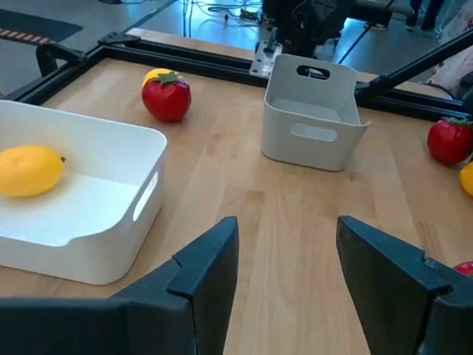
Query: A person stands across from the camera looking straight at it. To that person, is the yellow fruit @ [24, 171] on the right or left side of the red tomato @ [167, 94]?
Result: right
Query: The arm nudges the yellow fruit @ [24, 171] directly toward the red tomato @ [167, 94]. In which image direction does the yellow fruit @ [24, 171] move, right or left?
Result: right
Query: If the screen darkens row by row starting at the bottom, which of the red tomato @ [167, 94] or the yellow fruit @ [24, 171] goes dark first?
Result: the yellow fruit
